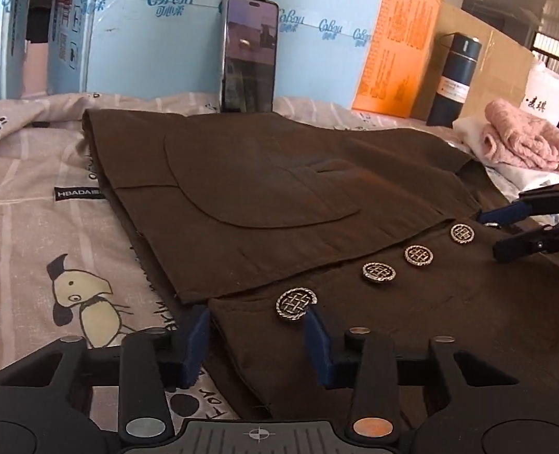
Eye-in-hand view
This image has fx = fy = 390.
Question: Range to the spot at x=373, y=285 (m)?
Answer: 0.215 meters.

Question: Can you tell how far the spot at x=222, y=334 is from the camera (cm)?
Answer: The depth is 15.7 centimeters.

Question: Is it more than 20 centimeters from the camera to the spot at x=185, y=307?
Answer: no

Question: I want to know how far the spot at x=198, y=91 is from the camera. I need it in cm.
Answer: About 41.2 centimeters from the camera.

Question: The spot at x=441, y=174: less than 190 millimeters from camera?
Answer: no

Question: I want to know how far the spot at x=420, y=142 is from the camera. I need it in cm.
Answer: 44.4 centimeters from the camera.

